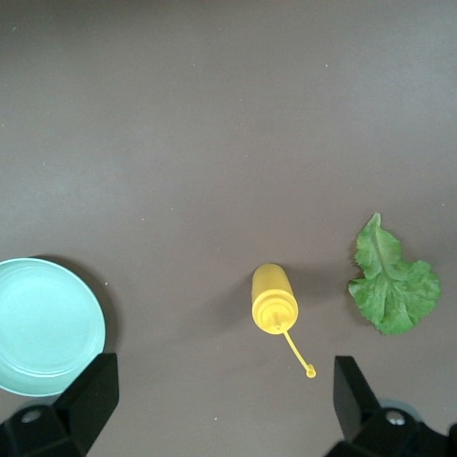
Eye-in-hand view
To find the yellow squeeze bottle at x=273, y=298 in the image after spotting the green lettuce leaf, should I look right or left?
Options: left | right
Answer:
left
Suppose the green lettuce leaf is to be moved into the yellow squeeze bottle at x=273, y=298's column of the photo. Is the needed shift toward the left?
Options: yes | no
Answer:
yes
